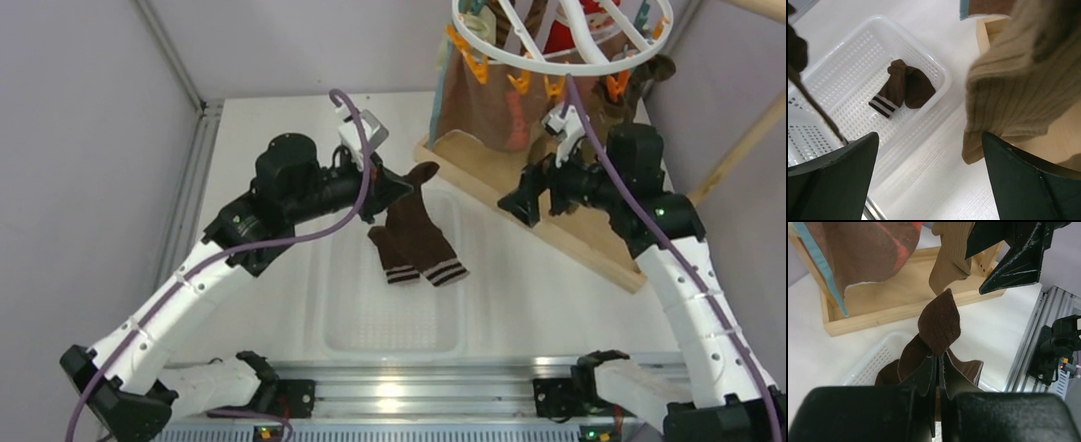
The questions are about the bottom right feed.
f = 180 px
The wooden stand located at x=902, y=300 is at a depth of 22.6 in.
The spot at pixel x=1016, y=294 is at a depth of 25.7 in.
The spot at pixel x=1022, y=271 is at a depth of 9.3 in.
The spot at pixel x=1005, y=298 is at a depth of 25.1 in.
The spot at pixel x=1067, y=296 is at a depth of 26.5 in.
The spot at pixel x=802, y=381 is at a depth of 16.9 in.
